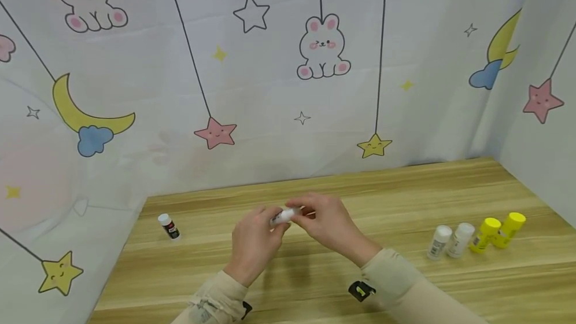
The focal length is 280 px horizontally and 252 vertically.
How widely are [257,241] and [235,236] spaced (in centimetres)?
4.6

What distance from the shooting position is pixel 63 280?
0.51 meters

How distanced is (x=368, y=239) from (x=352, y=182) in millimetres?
345

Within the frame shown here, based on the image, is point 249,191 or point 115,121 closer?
point 115,121

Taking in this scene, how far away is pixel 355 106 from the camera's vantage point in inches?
27.00

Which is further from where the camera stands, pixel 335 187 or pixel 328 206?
pixel 335 187

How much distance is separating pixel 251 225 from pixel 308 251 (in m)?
0.21

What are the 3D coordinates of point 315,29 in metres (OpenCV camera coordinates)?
(0.055, -0.298, 0.583)

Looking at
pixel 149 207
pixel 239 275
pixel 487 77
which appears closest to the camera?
pixel 239 275

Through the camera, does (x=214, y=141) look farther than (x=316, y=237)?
Yes

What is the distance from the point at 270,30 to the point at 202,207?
521 mm

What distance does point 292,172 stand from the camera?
822mm

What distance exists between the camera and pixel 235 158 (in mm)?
772

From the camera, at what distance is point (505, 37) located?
621 millimetres

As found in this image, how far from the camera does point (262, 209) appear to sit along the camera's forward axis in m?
0.52

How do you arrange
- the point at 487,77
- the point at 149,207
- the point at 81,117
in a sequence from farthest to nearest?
the point at 149,207
the point at 487,77
the point at 81,117

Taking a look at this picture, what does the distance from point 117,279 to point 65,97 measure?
1.467ft

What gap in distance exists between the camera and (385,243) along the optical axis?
625mm

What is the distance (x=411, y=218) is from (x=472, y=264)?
0.14m

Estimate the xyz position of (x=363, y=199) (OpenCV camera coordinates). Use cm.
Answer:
(19.1, 10.6, 72.1)

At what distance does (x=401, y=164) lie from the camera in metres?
0.82

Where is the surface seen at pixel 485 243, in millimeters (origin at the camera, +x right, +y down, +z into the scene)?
(379, 175, 559)

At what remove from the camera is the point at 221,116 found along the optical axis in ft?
2.21
